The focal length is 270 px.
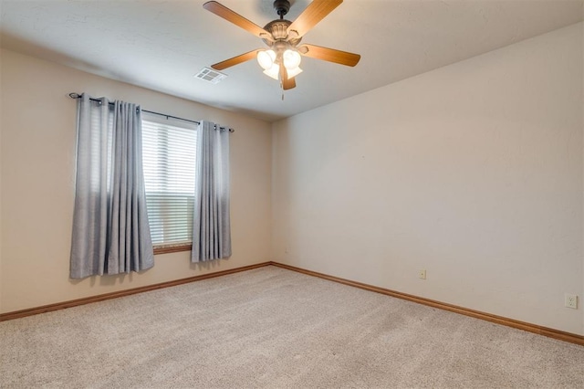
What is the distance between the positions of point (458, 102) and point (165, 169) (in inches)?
143

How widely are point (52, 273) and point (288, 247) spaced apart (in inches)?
121

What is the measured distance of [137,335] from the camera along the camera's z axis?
91.5 inches

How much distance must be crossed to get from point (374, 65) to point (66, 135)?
3.40 meters

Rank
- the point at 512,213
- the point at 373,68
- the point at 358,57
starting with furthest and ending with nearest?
the point at 373,68
the point at 512,213
the point at 358,57

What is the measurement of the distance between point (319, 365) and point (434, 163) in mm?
2366

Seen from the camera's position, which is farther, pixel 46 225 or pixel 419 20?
pixel 46 225

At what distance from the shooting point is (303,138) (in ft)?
14.8

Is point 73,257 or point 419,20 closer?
point 419,20

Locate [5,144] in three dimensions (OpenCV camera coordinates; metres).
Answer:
(-2.74, -0.47, 2.62)

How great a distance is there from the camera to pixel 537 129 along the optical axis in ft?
8.00

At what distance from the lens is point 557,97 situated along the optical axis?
236cm

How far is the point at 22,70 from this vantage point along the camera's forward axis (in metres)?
2.72

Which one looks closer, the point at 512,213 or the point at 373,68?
the point at 512,213

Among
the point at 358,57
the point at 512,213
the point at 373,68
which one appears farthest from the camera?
the point at 373,68

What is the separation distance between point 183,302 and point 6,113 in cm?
255

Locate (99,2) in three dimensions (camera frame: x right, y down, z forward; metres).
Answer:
(-1.43, -1.42, 2.04)

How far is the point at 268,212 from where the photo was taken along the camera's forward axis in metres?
5.02

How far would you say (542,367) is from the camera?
1885mm

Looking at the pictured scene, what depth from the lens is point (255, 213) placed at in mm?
4816

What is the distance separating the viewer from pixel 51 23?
2271mm

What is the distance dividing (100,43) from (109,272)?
2362 mm

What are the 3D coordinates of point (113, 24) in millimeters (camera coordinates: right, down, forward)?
(-1480, -1412, 2279)
